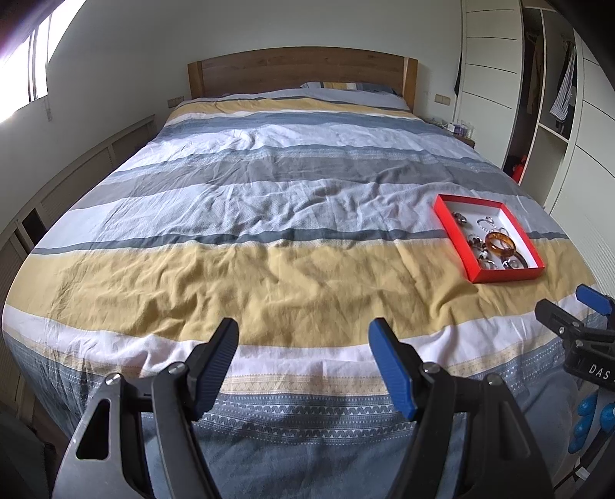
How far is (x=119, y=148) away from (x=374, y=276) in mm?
1969

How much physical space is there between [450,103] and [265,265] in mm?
2364

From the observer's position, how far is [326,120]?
1.00 m

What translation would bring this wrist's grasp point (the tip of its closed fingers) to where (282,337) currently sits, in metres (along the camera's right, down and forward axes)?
(-0.024, 0.053, 0.123)

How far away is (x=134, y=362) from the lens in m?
0.21

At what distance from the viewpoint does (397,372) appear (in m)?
0.08

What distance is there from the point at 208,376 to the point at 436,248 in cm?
39.1

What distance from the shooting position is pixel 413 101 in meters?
1.51

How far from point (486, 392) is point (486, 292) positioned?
0.33 meters

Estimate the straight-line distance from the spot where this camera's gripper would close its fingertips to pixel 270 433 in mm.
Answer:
130

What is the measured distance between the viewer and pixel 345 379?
210 mm

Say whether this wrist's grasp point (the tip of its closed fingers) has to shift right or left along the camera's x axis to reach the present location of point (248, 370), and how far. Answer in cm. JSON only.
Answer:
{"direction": "left", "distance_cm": 5.7}

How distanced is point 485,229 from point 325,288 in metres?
0.39

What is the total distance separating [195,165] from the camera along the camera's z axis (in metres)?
0.61

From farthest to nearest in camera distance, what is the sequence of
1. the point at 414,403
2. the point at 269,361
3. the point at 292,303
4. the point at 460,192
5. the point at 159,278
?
1. the point at 460,192
2. the point at 159,278
3. the point at 292,303
4. the point at 269,361
5. the point at 414,403

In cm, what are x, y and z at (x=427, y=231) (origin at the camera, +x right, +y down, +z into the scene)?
(22.6, -5.0, 39.0)

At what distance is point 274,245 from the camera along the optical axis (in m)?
0.36

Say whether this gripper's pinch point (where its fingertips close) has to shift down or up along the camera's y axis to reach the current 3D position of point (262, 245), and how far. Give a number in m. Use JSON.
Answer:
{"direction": "up", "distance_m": 0.056}

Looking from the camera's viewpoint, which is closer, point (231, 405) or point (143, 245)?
point (231, 405)

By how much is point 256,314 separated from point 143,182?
589 mm

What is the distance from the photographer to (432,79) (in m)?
1.40

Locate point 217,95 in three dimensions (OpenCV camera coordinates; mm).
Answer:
(-706, -1334, 1491)

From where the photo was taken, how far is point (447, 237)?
37.5 cm

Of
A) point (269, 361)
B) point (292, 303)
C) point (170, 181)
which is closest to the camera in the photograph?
point (269, 361)

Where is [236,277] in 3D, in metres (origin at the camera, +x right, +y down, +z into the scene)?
(-0.093, 0.026, 0.314)

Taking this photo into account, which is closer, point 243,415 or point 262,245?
point 243,415
